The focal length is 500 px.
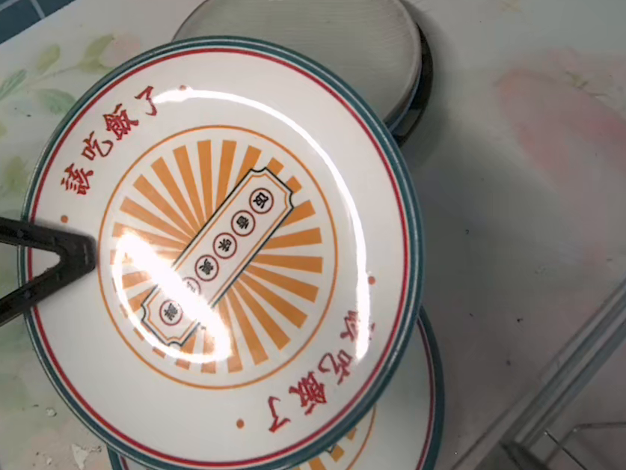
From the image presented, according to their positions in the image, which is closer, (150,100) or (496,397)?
(150,100)

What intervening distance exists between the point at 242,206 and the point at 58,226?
0.285ft

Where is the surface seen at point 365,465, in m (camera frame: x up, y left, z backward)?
(-0.113, -0.025, -0.288)

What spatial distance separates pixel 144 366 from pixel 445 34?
0.374m

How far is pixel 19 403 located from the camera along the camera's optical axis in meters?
0.328

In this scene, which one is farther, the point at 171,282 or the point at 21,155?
the point at 21,155

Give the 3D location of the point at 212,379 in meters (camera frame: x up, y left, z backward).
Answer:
(-0.057, 0.044, -0.217)

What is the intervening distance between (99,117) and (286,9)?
0.267 m

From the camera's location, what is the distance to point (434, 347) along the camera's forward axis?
31.3 cm

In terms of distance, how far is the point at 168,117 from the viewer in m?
0.218

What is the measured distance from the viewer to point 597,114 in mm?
408

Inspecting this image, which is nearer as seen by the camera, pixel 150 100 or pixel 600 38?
pixel 150 100

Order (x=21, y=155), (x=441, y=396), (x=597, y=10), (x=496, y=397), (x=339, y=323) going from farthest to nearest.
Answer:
(x=597, y=10) > (x=21, y=155) > (x=496, y=397) > (x=441, y=396) > (x=339, y=323)

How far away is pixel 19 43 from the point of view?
496 millimetres

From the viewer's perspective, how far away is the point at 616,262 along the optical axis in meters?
0.356

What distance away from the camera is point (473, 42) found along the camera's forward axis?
0.449 m

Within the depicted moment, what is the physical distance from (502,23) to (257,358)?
37.5 centimetres

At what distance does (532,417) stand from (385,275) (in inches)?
6.35

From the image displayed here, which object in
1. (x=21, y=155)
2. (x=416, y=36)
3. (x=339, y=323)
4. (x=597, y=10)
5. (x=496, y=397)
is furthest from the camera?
(x=597, y=10)

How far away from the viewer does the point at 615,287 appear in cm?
34.9

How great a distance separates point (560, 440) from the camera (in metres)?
0.310

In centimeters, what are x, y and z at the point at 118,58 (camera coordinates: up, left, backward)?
(16.6, 19.6, -47.1)

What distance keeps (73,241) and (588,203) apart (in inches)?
13.10
